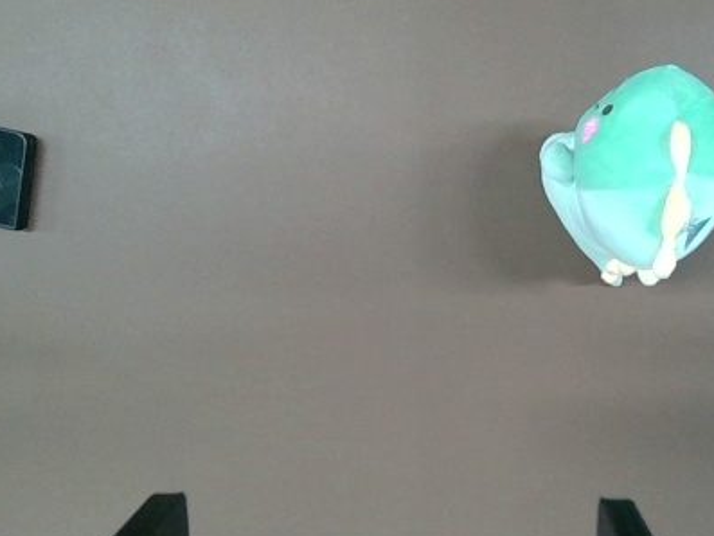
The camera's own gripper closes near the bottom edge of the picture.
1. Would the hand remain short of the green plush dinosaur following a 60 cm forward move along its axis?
No
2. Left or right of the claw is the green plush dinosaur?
right
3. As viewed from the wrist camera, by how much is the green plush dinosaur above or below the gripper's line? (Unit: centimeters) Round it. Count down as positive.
-8
